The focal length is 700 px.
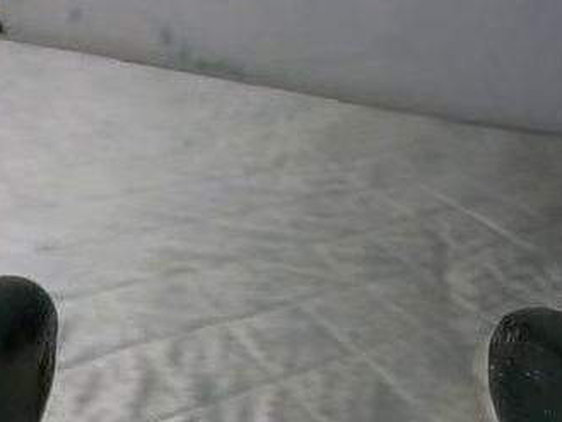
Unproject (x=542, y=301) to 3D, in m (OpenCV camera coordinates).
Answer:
(0.301, 0.106, 0.823)

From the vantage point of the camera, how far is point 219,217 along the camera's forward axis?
2.872 ft

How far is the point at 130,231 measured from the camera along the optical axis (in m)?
0.81

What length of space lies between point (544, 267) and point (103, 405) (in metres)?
0.58

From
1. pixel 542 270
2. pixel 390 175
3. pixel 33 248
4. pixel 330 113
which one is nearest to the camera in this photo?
pixel 33 248

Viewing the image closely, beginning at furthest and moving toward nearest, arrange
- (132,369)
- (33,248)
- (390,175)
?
(390,175)
(33,248)
(132,369)

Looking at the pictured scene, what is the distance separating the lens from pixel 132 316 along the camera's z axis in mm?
678

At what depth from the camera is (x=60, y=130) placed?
1025mm

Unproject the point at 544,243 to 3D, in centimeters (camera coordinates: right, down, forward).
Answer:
(34.5, 4.5, 94.5)

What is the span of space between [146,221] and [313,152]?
0.34 m

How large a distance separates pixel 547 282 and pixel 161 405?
51.5 centimetres

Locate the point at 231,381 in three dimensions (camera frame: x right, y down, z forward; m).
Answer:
(-0.046, 0.155, 0.621)

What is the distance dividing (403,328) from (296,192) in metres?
0.30

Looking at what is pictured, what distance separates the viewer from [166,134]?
3.503ft

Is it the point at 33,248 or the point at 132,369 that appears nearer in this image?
the point at 132,369

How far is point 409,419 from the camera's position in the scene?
0.62 metres

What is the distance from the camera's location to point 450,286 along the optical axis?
821mm

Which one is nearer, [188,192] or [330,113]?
[188,192]

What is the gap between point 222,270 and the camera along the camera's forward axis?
0.77m

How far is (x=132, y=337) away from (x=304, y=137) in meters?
0.57

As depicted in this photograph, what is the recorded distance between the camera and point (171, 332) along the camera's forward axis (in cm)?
66.7

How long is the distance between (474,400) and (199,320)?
0.28 metres

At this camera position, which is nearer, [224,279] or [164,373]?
[164,373]
